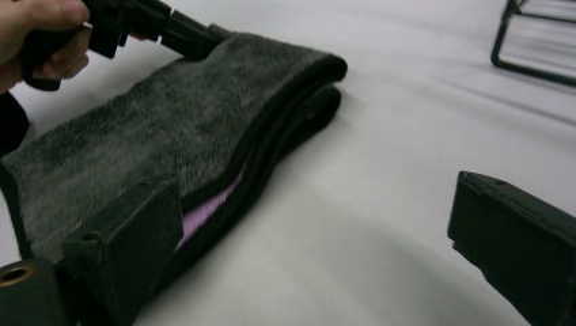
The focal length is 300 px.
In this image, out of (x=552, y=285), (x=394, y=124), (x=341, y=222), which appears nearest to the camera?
(x=552, y=285)

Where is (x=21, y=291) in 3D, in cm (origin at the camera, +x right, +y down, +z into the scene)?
(-4.5, 2.2, 5.0)

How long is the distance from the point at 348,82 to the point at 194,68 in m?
0.115

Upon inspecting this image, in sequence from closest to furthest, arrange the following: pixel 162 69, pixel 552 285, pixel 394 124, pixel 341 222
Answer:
pixel 552 285, pixel 341 222, pixel 394 124, pixel 162 69

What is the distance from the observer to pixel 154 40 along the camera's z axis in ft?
0.753

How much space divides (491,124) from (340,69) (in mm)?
87

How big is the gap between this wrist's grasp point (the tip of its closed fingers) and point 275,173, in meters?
0.062

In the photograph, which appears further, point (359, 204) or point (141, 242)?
point (359, 204)

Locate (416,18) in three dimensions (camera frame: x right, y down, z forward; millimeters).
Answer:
(99, -111, 225)

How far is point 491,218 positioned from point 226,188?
0.374 feet

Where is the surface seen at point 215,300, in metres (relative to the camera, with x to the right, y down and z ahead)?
(-0.034, 0.065, 0.137)

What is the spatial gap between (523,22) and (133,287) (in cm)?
25.8

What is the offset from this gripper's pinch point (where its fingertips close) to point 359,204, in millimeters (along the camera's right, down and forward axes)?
(27, 14, 35)

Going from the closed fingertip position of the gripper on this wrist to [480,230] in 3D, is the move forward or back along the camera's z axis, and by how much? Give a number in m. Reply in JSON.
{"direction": "back", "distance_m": 0.033}

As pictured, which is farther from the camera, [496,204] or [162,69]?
[162,69]

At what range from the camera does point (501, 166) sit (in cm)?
14.0

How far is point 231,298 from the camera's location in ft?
0.447

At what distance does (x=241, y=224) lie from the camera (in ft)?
0.517

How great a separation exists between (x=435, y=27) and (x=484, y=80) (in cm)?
6.4

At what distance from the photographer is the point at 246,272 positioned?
142mm

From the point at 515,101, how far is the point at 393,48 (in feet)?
0.282

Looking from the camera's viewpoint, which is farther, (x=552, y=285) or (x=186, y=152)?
(x=186, y=152)

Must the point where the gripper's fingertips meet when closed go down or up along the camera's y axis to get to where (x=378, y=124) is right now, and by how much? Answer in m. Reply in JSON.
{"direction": "up", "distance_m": 0.029}

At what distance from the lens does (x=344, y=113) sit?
7.33 inches

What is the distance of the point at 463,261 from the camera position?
121mm

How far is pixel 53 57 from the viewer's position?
0.720 feet

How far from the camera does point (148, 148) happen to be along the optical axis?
0.596ft
